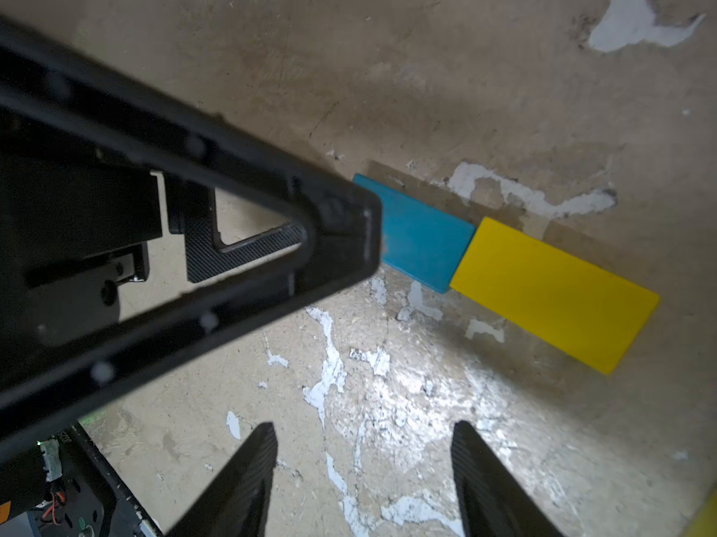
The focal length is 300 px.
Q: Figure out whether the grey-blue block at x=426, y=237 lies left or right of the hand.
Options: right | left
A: right
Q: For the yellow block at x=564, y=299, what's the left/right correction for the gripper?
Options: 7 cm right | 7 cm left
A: 7 cm right
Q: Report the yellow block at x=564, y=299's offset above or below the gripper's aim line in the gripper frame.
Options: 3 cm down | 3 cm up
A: 3 cm up
